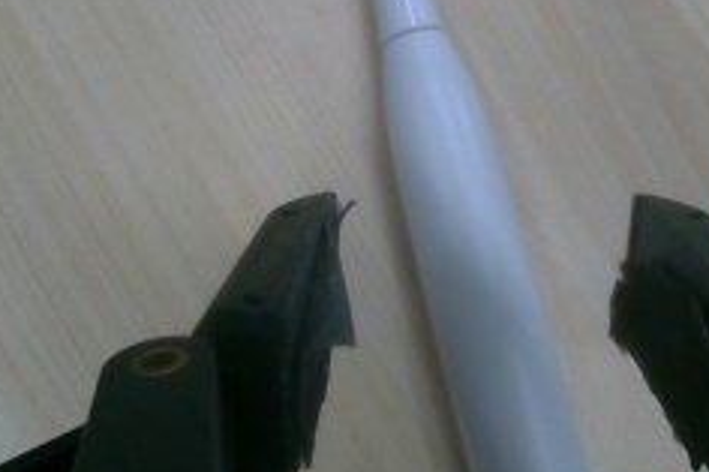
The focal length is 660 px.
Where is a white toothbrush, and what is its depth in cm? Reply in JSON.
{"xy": [458, 229], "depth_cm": 13.8}
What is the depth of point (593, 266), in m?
0.169
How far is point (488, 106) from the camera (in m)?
0.172
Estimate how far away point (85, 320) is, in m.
0.148
